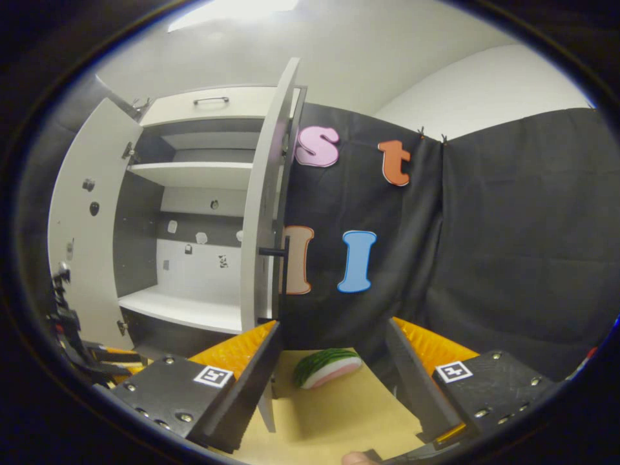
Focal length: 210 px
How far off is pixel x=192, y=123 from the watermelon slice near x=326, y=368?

1133 mm.

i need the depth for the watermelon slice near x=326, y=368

726 mm.

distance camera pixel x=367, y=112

2010 mm.

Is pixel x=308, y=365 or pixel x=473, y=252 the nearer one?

Pixel x=473, y=252.

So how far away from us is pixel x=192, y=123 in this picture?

429 mm.

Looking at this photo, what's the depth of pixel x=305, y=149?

785 mm.

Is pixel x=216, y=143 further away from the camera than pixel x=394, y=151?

No.

